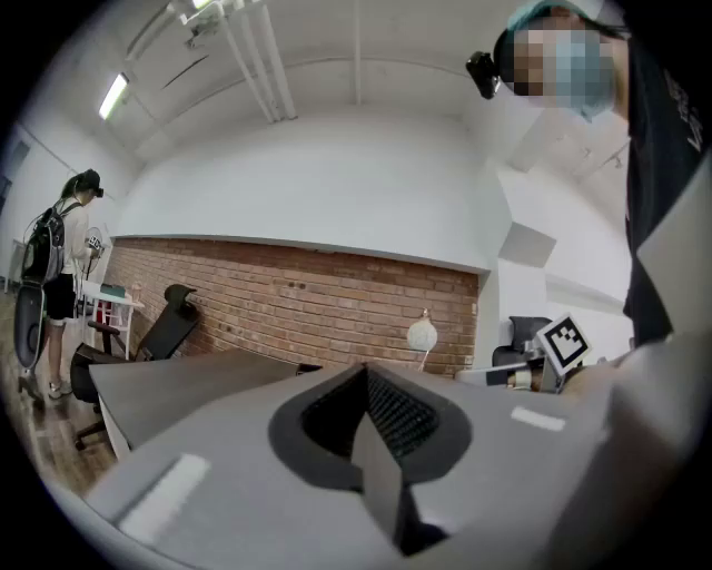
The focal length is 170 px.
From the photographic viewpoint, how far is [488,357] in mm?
706

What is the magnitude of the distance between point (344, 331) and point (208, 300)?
3.248 feet

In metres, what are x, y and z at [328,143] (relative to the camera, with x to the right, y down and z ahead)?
(-0.233, -1.098, 1.074)

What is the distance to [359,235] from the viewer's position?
0.872 metres

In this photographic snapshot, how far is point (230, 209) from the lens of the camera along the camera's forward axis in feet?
3.126

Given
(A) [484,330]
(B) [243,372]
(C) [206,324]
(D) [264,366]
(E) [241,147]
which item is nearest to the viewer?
(B) [243,372]

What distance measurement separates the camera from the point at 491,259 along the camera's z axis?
0.821m

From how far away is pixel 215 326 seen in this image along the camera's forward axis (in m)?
0.903

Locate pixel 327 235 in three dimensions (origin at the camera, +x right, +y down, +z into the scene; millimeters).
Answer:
(-167, -259, 876)

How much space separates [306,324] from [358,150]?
4.089 feet

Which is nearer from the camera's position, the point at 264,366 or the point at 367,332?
the point at 264,366

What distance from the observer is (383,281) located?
95.4 cm

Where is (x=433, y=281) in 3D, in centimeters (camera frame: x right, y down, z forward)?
(44.3, -1.4, 94.7)

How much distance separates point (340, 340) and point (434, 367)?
1.794 ft

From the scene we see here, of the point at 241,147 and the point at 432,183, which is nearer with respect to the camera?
the point at 432,183

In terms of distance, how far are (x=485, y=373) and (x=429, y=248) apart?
767mm

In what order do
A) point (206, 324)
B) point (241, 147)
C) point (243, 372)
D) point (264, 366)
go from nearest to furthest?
point (243, 372), point (264, 366), point (206, 324), point (241, 147)

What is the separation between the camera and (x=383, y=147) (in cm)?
104.7

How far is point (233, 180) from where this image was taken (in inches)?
40.31

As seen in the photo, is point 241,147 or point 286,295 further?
point 241,147

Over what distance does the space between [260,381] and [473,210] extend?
1449mm

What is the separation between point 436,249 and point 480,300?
42.8 centimetres

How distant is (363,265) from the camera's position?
97.7 cm
